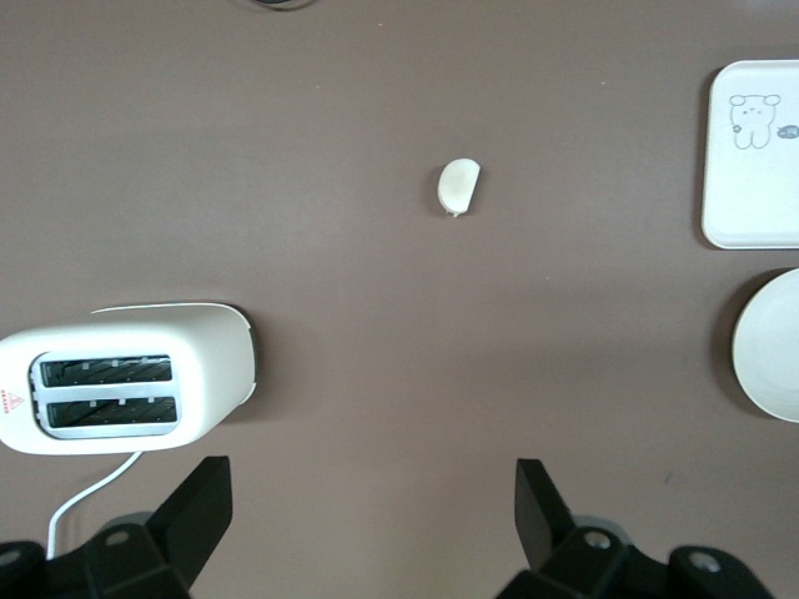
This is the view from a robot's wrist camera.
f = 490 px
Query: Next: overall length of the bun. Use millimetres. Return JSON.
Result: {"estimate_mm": 68}
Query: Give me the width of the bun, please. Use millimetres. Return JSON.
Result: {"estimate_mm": 45}
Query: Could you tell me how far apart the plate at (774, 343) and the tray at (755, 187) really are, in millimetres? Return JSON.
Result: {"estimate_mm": 199}
